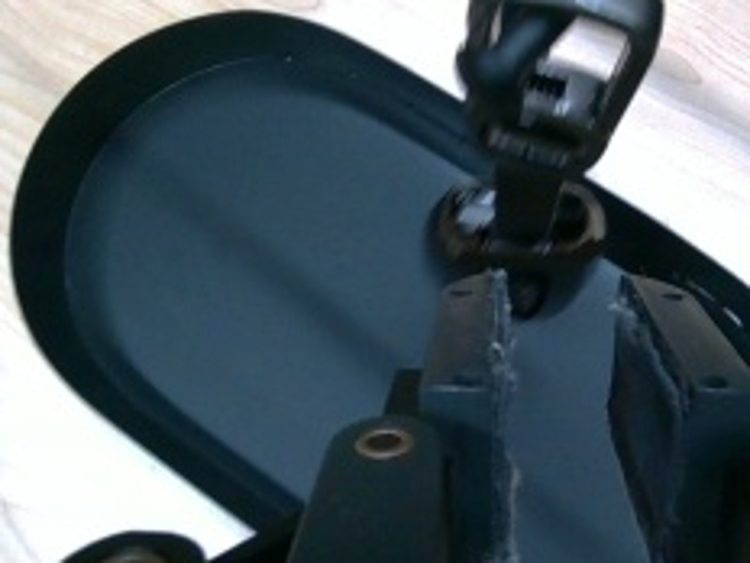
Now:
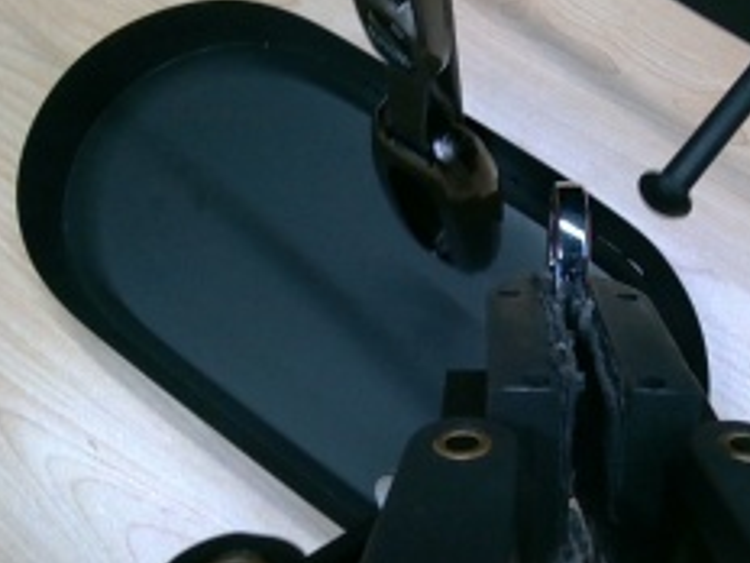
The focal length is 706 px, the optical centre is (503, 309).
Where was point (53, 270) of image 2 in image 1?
[54, 335]
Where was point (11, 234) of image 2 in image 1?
[4, 293]
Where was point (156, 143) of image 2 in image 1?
[167, 181]
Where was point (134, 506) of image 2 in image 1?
out of view
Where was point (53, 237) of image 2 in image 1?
[54, 298]
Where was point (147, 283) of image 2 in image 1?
[166, 348]
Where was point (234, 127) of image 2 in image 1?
[256, 160]
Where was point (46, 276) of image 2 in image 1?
[50, 349]
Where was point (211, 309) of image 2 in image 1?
[242, 377]
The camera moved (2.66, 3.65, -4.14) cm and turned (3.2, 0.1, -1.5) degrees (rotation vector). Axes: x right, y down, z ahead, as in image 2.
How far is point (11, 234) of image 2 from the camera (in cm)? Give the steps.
In image 1: (4, 293)
Lens distortion: small
Corrected for the turn = (4, 293) rotated by (-3.2, -0.1, 1.5) degrees = (2, 319)
Disparity in y = 319 − 234 = 85 px
Pixels from centre = 319 − 309 = 10 px
Depth = (focal length × move down − pixels from centre × move ahead) / disparity = (706 × 3.65 − 10 × (-4.14)) / 85 = (2576.9 − (-41.4)) / 85 = 2618.3 / 85 = 30.8 cm
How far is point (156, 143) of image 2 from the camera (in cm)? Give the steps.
In image 1: (167, 181)
Lens distortion: small
Corrected for the turn = (167, 181) rotated by (-3.2, -0.1, 1.5) degrees = (171, 213)
Disparity in y = 213 − 143 = 70 px
Pixels from centre = 213 − 309 = -96 px
Depth = (focal length × move down − pixels from centre × move ahead) / disparity = (706 × 3.65 − (-96) × (-4.14)) / 70 = (2576.9 − 397.44) / 70 = 2179.46 / 70 = 31.1 cm
